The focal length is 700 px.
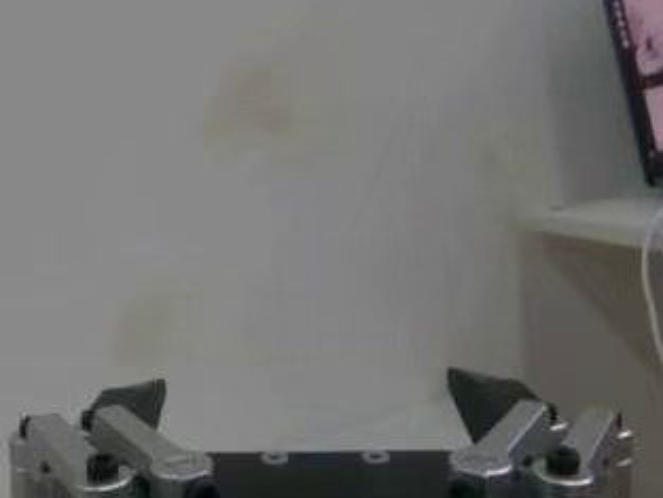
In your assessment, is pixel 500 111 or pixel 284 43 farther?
pixel 500 111

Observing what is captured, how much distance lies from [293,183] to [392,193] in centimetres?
10.0

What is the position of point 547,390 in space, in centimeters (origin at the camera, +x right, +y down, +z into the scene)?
(22.5, 14.8, 75.6)

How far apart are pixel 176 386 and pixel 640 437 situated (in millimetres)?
502

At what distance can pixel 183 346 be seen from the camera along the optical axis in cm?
64.6

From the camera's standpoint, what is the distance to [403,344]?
2.314 feet

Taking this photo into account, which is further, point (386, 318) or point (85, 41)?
point (386, 318)

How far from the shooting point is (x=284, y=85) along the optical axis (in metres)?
0.646

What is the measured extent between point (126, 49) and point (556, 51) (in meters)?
0.426

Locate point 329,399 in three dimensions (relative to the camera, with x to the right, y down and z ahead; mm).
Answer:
(-3, 147, 690)

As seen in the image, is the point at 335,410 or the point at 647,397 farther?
the point at 647,397

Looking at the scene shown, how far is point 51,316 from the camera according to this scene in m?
0.611

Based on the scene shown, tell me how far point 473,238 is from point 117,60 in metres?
0.383

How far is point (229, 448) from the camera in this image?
0.668m

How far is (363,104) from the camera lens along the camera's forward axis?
0.669 metres

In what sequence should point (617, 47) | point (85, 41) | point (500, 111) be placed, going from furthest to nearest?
point (500, 111)
point (617, 47)
point (85, 41)

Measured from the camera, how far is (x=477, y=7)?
0.691 m

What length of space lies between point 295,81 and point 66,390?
35.3 centimetres

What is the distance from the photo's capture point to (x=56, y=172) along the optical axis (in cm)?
59.8

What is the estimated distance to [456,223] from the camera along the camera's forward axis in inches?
27.86

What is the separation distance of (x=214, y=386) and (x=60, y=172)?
0.243 m

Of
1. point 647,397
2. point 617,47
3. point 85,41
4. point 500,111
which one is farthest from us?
point 647,397

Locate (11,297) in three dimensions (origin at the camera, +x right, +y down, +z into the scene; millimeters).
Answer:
(-284, 43, 599)
